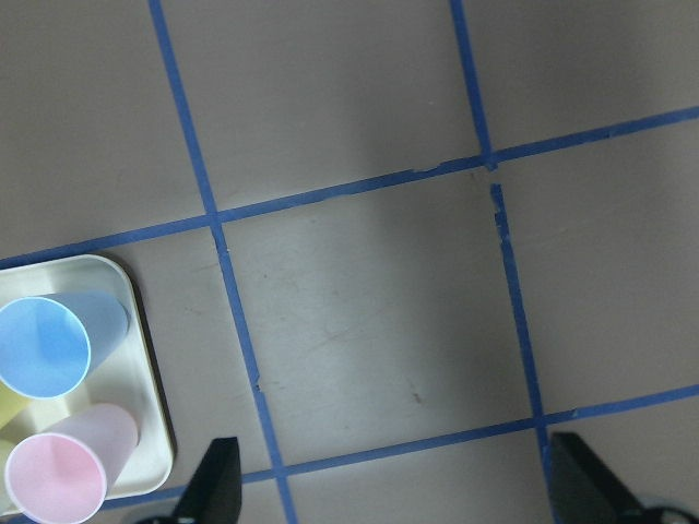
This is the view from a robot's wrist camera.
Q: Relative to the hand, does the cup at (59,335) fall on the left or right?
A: left
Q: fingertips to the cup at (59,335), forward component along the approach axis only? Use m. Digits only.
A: 0.227
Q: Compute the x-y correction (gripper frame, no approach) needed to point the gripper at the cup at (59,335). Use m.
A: 0.238 left, 0.022 down
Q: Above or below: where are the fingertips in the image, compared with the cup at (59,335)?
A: below
